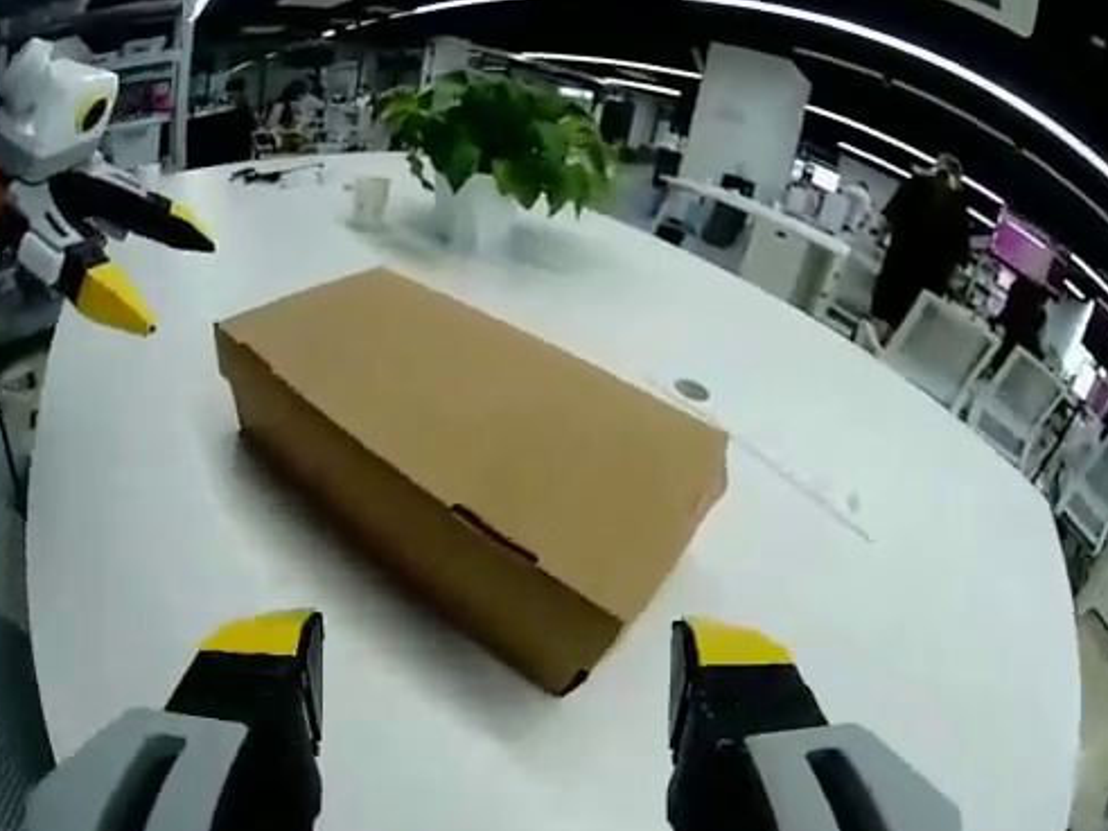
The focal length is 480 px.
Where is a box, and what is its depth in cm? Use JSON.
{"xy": [529, 488], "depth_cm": 19.9}
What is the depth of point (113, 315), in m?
0.19
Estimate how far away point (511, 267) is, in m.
0.70
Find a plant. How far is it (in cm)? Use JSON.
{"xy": [479, 123], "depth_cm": 58.7}
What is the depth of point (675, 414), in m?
0.27
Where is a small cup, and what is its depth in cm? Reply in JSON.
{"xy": [373, 188], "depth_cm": 76.0}
